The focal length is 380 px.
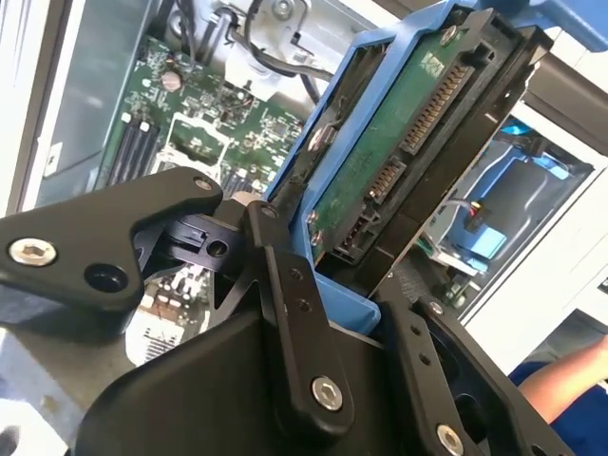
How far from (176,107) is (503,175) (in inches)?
14.49

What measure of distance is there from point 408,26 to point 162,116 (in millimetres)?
359

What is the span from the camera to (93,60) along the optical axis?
0.309 m

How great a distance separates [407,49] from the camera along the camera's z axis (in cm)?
12.0

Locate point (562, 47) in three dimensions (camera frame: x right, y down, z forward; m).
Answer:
(0.296, -0.204, 0.423)

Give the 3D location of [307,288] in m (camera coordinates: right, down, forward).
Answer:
(0.001, 0.015, 0.089)

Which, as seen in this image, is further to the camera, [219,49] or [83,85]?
[219,49]

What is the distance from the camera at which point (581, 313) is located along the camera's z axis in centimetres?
78.0

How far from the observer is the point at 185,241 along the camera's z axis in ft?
0.351

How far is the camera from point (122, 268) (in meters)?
0.071

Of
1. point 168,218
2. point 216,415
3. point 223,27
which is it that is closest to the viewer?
point 216,415

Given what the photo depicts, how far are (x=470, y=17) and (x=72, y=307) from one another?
0.388 ft

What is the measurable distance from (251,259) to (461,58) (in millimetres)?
80

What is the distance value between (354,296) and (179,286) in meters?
0.447

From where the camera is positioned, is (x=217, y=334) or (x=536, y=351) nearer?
(x=217, y=334)

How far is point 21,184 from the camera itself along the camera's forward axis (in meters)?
0.303

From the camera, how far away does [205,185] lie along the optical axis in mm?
113

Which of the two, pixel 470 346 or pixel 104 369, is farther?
pixel 470 346

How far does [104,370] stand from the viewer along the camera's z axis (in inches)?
2.47

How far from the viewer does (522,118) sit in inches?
11.34

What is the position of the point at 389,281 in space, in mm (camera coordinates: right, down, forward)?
(29, 18, 125)

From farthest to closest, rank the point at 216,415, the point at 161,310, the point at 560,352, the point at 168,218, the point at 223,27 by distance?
the point at 560,352
the point at 161,310
the point at 223,27
the point at 168,218
the point at 216,415

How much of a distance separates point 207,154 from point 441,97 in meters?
0.373
